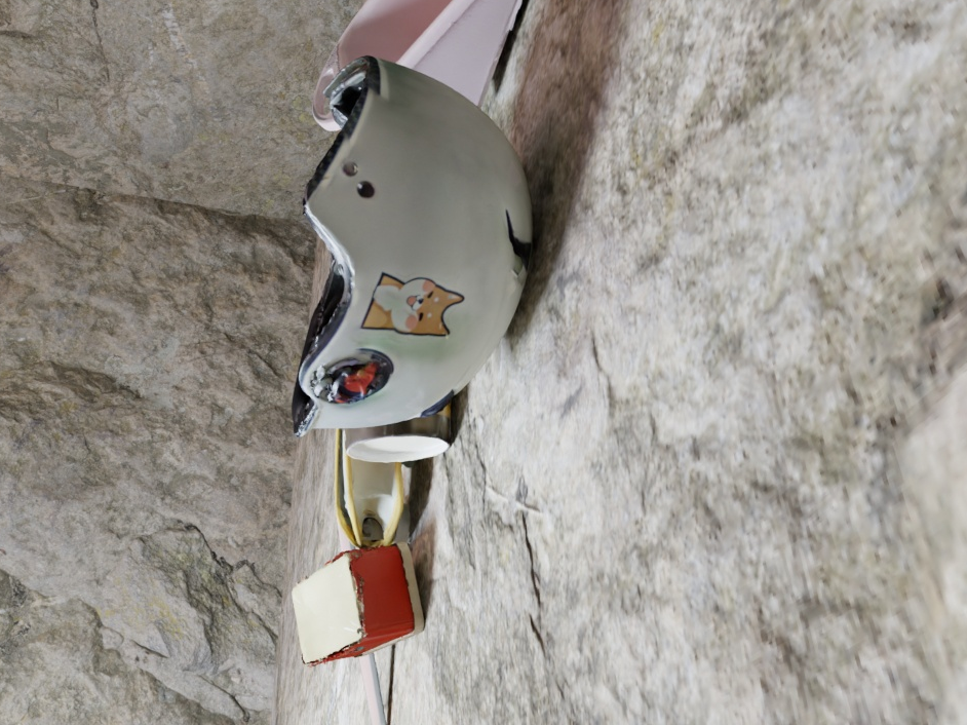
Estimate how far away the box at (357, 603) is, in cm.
89.8
